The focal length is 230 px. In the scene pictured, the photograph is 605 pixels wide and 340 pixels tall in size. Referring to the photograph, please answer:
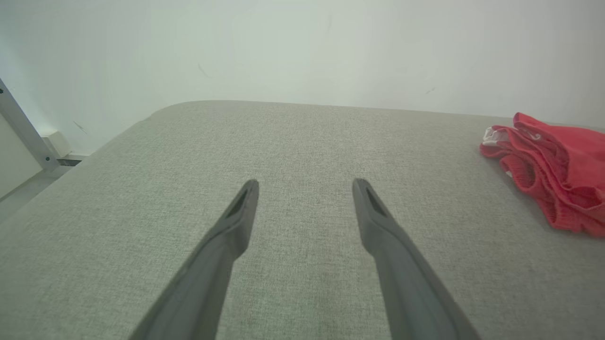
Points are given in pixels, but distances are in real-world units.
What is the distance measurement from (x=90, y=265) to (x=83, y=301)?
0.030m

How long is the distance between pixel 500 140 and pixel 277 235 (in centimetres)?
27.7

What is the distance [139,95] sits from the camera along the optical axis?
25.22 inches

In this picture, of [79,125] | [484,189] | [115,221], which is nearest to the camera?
[115,221]

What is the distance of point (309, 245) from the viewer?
18.9 cm

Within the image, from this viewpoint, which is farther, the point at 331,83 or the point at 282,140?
the point at 331,83

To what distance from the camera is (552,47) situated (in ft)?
1.587

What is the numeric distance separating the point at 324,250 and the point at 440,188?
0.469 ft

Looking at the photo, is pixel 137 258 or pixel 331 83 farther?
pixel 331 83

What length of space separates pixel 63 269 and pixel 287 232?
184 millimetres

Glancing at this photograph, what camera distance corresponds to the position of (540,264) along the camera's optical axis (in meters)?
0.175

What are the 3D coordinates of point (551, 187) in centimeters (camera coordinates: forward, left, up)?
(19.7, -22.8, -0.6)

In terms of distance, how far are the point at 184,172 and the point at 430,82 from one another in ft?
1.941

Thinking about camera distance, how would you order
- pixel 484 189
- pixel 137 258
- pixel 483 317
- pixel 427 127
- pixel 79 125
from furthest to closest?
pixel 79 125 > pixel 427 127 > pixel 484 189 > pixel 137 258 > pixel 483 317

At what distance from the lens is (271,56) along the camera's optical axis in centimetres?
55.5

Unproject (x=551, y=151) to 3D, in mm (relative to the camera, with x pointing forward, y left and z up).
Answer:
(205, -237, 28)

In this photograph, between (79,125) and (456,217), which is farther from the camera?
(79,125)

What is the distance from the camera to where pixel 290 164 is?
10.43 inches

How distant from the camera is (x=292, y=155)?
278mm

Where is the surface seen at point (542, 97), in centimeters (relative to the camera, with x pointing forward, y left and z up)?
(54.8, -61.3, 21.2)

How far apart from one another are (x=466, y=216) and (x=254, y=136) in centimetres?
26.4

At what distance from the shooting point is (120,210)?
0.710 feet

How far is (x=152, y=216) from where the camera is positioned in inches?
8.28
